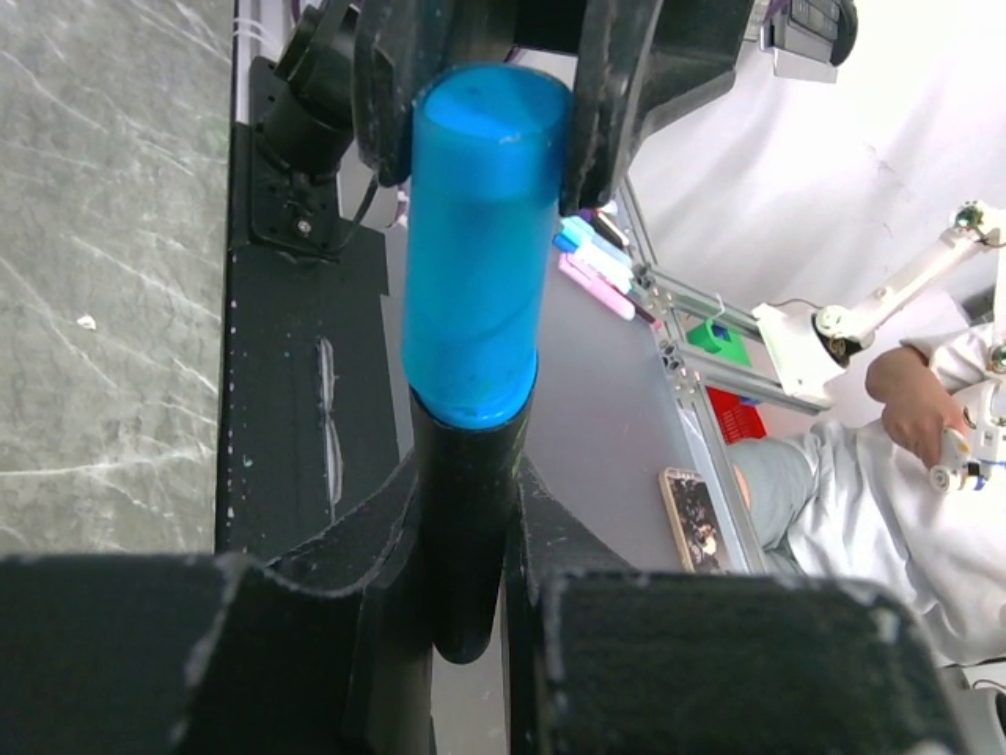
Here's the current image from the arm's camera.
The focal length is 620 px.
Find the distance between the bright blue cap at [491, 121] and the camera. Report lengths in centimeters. 5.5cm
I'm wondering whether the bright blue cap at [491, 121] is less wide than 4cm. yes
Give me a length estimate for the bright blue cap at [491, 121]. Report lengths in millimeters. 41mm
